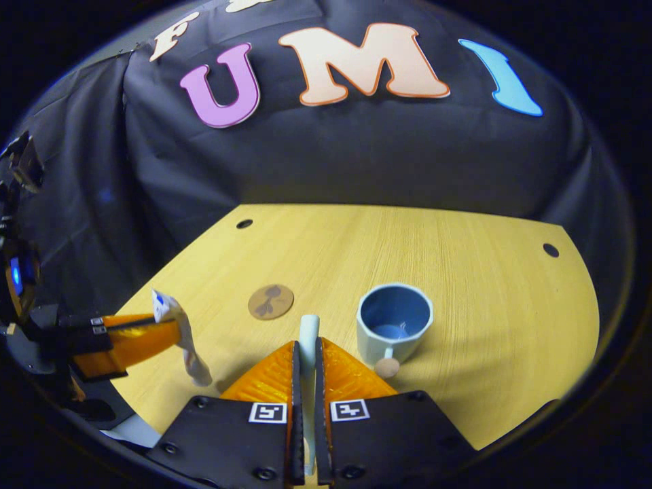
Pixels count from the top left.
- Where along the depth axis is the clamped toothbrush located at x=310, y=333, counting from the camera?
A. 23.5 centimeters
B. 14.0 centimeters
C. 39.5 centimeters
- B
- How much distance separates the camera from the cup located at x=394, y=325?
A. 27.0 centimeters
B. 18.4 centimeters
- A
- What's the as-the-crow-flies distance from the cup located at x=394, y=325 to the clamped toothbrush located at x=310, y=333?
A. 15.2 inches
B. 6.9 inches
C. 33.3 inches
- B
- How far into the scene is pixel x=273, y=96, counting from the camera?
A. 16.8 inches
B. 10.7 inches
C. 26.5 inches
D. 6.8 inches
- A
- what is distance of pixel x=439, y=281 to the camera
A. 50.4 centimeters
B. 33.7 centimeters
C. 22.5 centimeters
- B
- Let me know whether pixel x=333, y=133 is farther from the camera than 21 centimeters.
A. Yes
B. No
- A
